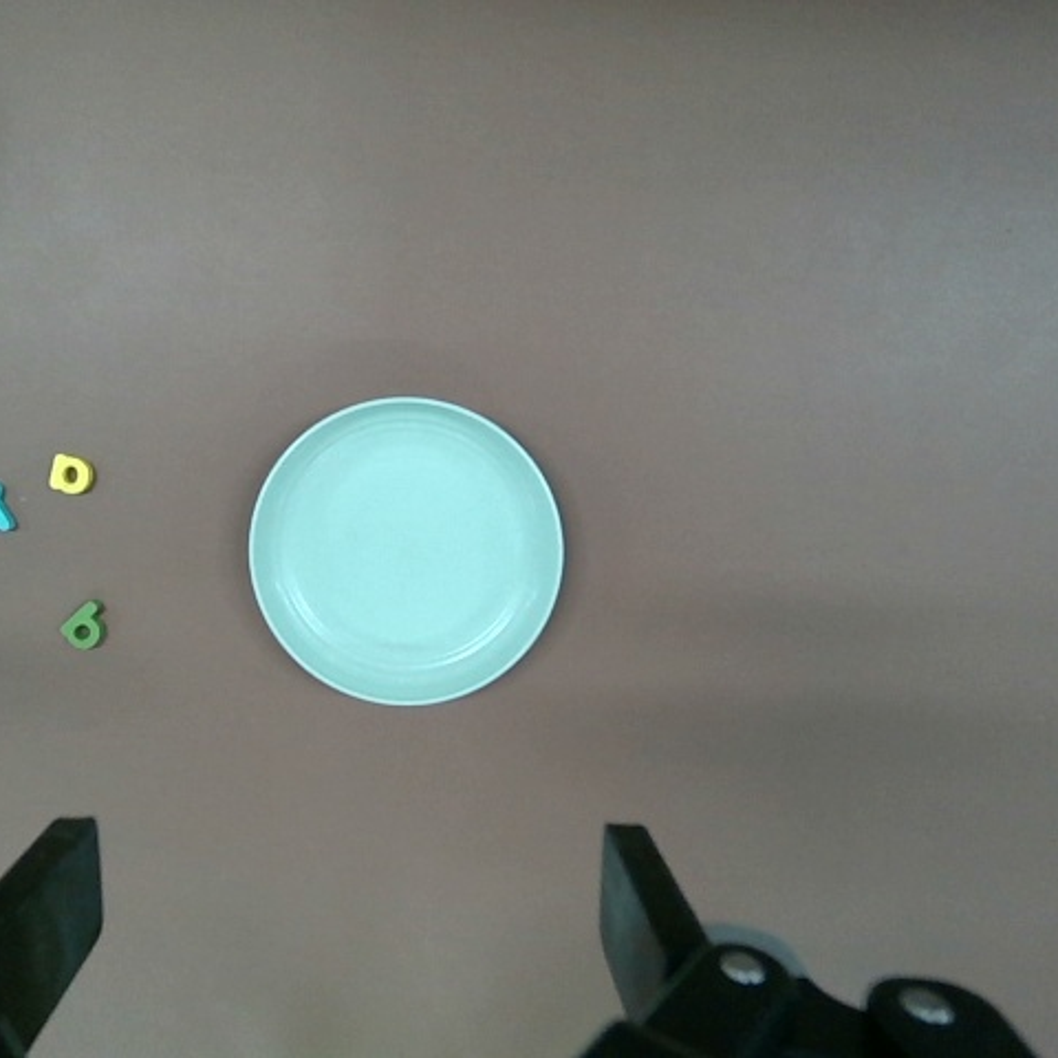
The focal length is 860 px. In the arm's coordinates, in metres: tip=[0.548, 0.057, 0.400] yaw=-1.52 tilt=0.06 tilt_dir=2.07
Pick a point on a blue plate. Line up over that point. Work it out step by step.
Blue plate: pixel (406, 523)
Going straight down, the gripper lands at: (425, 537)
Gap right in the picture: about -0.012 m
Gap up in the picture: about 0.010 m
Picture right, in the arm's axes = (cos(yaw), sin(yaw)) = (cos(-1.52), sin(-1.52)) = (0.051, -0.999)
Picture up, in the arm's axes = (-sin(yaw), cos(yaw)) = (0.999, 0.051)
Move = gap right * picture right + gap up * picture up = -0.012 * (0.051, -0.999) + 0.010 * (0.999, 0.051) = (0.009, 0.012) m
New position = tip + move = (0.548, 0.057) + (0.009, 0.012) = (0.557, 0.069) m
Distance to move = sqrt(0.009^2 + 0.012^2) = 0.015 m
Lined up already (within 0.02 m)? 0.015 < 0.02, so yes
